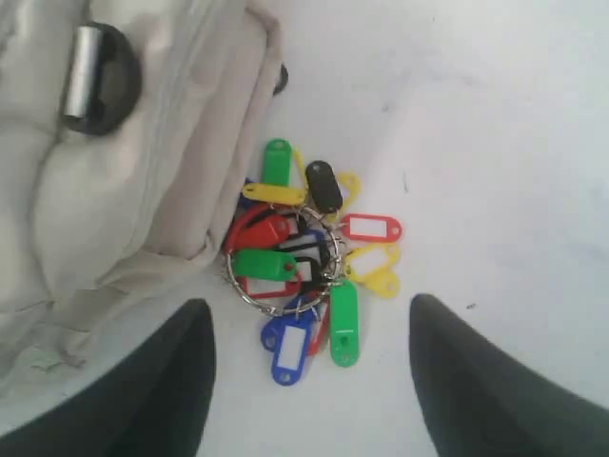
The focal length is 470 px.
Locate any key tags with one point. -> column 304, row 258
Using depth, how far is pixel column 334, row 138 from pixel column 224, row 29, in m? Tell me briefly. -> ~0.167 metres
